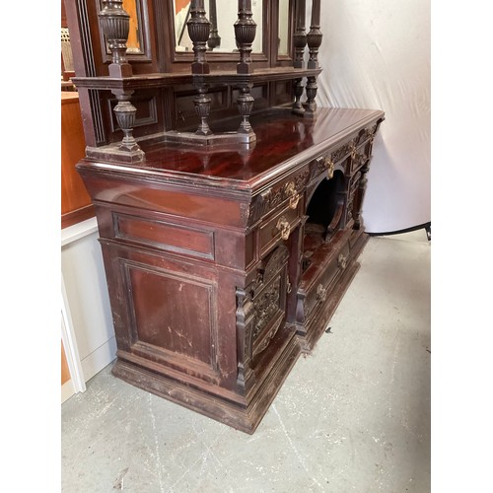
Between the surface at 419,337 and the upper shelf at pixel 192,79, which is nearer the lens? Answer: The upper shelf at pixel 192,79.
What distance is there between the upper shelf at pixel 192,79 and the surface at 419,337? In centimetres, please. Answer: Approximately 190.1 cm.
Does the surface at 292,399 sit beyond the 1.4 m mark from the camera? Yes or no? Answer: Yes.
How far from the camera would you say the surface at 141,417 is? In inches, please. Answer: Approximately 112.9 in.
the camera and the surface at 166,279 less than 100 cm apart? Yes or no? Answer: No.
